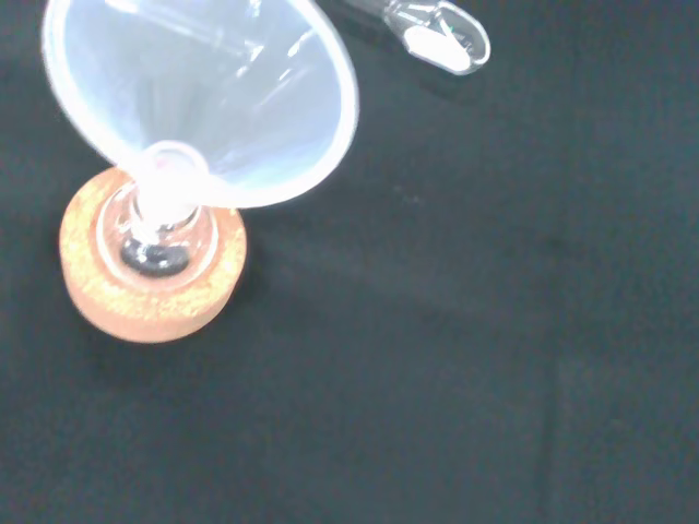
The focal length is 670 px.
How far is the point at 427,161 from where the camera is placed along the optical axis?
404 millimetres

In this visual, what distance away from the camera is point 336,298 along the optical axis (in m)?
0.349

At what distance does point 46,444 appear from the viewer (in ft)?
0.922

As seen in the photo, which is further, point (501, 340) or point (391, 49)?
point (391, 49)

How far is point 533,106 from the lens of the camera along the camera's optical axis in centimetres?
44.8

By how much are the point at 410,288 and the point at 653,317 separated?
0.522ft

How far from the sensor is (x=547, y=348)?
1.239 feet

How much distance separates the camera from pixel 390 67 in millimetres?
423

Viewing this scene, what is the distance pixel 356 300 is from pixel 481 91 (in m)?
0.179

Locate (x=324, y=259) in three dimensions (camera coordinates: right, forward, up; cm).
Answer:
(-1.5, 35.6, 0.2)

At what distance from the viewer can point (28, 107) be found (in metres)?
0.336

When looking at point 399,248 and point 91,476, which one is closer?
point 91,476

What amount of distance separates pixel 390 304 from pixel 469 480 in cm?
9.7

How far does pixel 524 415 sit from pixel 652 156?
0.221 meters

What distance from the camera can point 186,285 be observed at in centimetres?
28.4

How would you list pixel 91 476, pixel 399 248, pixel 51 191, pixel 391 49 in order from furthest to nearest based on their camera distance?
pixel 391 49, pixel 399 248, pixel 51 191, pixel 91 476

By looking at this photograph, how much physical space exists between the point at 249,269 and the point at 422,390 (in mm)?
108

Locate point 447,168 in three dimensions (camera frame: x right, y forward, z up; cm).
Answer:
(5.8, 40.6, 5.8)

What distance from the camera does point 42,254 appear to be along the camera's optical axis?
311mm

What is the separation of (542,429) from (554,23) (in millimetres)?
297

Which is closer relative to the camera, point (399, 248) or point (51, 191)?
point (51, 191)

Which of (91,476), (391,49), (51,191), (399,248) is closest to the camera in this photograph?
(91,476)

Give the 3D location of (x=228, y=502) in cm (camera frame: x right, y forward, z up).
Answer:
(-5.4, 29.4, -10.5)
